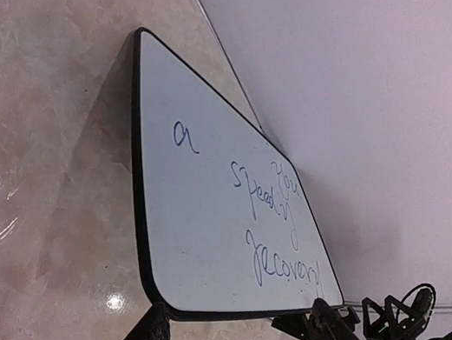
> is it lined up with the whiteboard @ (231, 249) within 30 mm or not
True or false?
false
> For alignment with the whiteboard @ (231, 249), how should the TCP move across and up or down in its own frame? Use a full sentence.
The in-plane displacement from the gripper axis to the whiteboard @ (231, 249) amounts to 4 mm to the left and 79 mm down.
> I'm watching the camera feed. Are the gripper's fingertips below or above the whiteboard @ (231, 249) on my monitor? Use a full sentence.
The gripper's fingertips appear below the whiteboard @ (231, 249) in the 2D image.
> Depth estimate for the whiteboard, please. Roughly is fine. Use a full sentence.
Relative to the camera, the whiteboard sits at a depth of 238 mm.
